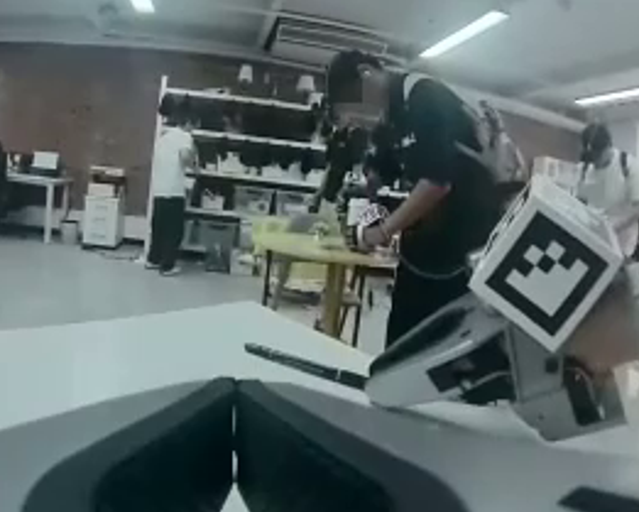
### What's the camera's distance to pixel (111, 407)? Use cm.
8.3 cm

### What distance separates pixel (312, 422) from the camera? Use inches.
3.5 in

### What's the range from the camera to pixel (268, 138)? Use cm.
382.7 cm

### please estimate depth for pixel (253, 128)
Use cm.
376.5 cm

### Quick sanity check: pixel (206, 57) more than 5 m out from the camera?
no

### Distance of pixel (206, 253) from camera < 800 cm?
yes

